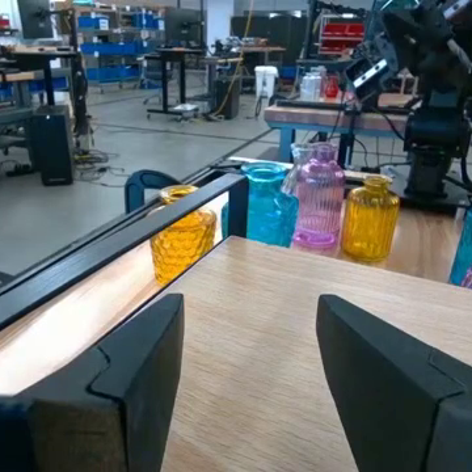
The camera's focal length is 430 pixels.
Q1. Is the amber-yellow vase at (x=370, y=216) currently positioned right of the claw?
A1. yes

Q2. To reach the amber-yellow vase at (x=370, y=216), does the teal vase at (x=272, y=205) need to go left or right, judging by the image?
A2. right

Q3. Does a forward move of 500 millimetres leave the gripper's fingertips short of the amber-yellow vase at (x=370, y=216)?
A3. no

